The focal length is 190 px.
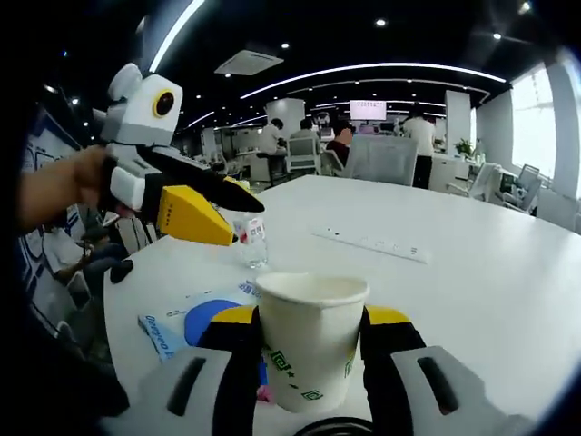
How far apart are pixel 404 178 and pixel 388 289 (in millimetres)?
817

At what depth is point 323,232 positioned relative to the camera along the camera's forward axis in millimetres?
514

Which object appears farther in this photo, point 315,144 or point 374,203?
point 315,144

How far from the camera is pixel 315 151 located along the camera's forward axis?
2.735 meters

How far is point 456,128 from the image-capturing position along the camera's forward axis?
11.028 feet

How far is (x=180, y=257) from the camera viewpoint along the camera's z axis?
1.434ft

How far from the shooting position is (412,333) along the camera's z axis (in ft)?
0.228

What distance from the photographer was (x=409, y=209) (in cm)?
61.7

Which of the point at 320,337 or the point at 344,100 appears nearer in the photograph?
the point at 320,337

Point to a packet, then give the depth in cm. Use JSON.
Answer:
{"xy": [195, 318], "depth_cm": 21.3}

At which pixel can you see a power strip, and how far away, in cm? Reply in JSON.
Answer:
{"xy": [372, 243], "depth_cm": 44.5}

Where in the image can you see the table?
(472,263)

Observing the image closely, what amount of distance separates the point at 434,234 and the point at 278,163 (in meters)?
3.568

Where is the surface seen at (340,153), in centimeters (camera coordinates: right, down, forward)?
(39.3, -77.4, 207.5)

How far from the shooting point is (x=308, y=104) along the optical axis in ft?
16.749

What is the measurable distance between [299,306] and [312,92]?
622.4cm

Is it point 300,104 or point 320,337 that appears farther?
point 300,104

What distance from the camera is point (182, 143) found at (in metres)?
4.490

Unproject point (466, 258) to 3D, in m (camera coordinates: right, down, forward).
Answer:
(0.385, 0.088, 0.339)

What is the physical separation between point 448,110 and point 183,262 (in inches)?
228.97

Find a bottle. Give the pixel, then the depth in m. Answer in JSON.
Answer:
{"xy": [254, 240], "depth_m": 0.366}
